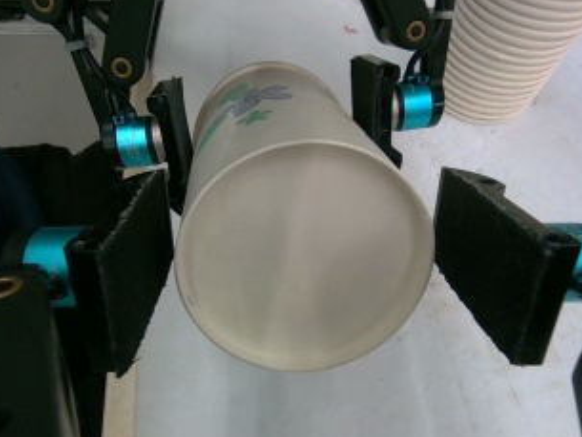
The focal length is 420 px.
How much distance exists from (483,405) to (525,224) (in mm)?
144

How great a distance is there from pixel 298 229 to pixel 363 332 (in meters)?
0.027

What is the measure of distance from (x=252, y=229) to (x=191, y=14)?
0.300 metres

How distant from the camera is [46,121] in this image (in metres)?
1.062

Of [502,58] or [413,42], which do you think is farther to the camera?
[502,58]

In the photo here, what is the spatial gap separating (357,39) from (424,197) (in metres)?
0.146

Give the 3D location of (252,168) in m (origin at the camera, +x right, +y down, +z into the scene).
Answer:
(-0.007, -0.009, 0.072)

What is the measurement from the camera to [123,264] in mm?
71

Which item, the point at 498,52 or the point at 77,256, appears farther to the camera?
the point at 498,52

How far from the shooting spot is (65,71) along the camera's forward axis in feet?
3.810

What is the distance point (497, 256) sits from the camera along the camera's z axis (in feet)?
0.258

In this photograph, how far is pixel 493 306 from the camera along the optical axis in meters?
0.081

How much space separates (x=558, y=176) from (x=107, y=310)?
0.272m

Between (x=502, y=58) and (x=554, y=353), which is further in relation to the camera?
(x=502, y=58)

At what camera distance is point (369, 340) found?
3.39 inches

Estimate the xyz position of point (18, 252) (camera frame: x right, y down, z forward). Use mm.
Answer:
(-45, 6, 66)

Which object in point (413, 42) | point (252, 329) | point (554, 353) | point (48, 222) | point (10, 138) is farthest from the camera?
point (10, 138)

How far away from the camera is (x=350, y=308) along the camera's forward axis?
0.084m

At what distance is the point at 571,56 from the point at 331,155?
0.340 m

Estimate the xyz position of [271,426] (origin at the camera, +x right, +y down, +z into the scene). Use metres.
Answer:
(-0.008, 0.087, 0.173)

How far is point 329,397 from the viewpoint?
0.181 meters

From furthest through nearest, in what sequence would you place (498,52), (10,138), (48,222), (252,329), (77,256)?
(10,138), (48,222), (498,52), (252,329), (77,256)

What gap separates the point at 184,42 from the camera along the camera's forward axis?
300 mm
